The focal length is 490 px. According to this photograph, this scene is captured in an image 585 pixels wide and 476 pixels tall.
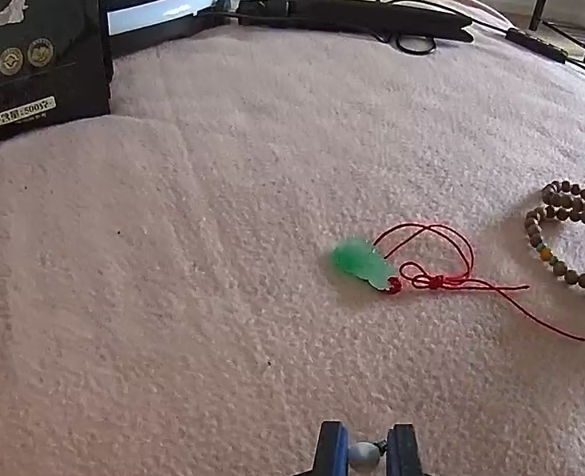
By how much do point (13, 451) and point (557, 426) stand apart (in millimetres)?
182

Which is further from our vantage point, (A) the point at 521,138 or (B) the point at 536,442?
(A) the point at 521,138

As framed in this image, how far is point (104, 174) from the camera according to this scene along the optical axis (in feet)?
0.78

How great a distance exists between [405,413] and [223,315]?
0.07 metres

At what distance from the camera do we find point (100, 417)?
14.1 centimetres

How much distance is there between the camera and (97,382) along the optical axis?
0.495ft

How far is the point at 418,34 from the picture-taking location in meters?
0.42

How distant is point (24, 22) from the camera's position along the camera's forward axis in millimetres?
243

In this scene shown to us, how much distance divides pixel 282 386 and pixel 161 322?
0.165 feet

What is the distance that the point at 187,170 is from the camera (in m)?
0.24

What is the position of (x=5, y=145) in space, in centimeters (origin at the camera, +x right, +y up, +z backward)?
(-17.9, 6.3, -26.6)

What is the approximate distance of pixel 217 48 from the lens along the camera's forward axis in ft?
1.22

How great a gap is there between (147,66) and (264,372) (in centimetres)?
27.6

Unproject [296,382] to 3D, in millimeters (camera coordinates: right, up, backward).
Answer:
(1, -46, -154)

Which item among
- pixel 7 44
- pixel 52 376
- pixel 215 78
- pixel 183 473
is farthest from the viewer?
pixel 215 78

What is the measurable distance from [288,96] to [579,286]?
205 millimetres

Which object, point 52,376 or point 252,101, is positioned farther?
point 252,101

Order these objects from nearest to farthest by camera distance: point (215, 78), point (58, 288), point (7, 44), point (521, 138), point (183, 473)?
1. point (183, 473)
2. point (58, 288)
3. point (7, 44)
4. point (521, 138)
5. point (215, 78)

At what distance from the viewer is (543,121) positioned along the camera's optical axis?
1.030 ft

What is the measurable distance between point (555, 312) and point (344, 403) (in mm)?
99

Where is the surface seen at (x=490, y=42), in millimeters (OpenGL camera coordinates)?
(188, 202, -441)

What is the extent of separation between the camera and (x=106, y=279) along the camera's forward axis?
0.19 meters
